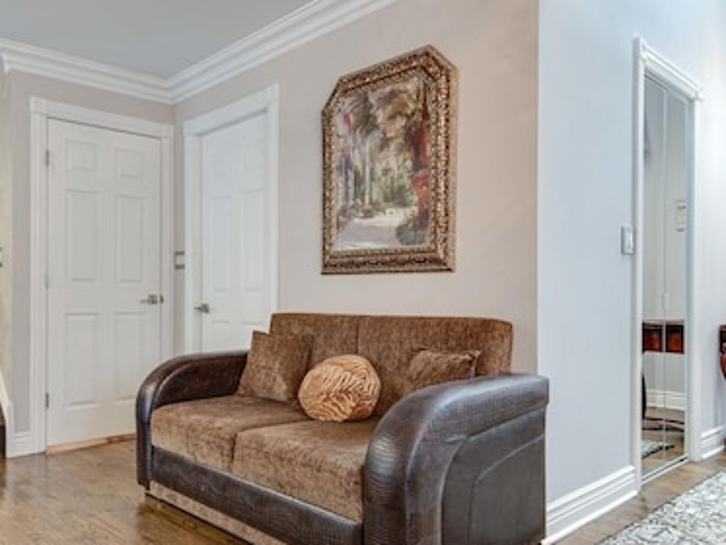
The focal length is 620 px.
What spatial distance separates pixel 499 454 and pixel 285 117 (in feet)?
7.48

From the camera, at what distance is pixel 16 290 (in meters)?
3.66

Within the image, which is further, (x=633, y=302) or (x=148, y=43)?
(x=148, y=43)

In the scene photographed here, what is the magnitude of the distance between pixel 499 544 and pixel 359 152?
6.14 feet

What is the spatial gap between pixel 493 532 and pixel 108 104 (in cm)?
360

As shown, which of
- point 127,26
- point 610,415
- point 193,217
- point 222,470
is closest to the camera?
point 222,470

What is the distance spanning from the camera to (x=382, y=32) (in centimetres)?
307

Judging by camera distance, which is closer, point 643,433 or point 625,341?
point 625,341

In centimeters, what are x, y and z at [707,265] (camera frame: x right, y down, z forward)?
(205, -3, 389)

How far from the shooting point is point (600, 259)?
2785 millimetres

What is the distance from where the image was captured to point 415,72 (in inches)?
113

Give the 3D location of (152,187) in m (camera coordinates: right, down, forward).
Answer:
(-1.48, -0.59, 4.33)

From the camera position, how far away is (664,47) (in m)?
3.45

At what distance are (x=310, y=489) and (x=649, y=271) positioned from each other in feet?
7.59

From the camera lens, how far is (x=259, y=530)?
2.20 meters

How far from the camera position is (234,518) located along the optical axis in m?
2.31

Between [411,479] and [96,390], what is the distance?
293 cm

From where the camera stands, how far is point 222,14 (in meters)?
3.41

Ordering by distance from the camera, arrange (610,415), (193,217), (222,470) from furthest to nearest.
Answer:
(193,217), (610,415), (222,470)

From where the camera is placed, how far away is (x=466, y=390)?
6.58 feet

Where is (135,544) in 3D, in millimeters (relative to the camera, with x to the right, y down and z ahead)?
(-893, 1063, 2335)

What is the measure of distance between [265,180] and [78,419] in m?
1.96

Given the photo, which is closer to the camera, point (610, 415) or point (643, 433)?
point (610, 415)
